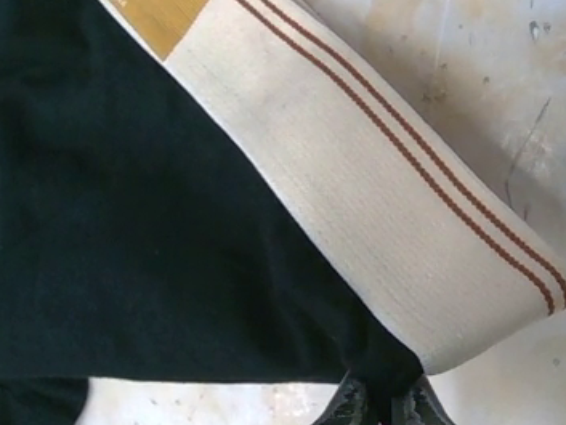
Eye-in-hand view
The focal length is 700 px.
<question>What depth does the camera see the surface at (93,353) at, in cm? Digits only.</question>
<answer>20.0</answer>
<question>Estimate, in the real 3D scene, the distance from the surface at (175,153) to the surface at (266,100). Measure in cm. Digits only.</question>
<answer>4.2</answer>
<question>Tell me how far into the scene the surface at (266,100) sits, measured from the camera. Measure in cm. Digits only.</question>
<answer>16.9</answer>
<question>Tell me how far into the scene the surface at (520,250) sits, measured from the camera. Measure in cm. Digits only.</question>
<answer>13.5</answer>
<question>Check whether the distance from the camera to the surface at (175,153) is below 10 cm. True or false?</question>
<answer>false</answer>
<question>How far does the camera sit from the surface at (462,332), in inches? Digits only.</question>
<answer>5.4</answer>
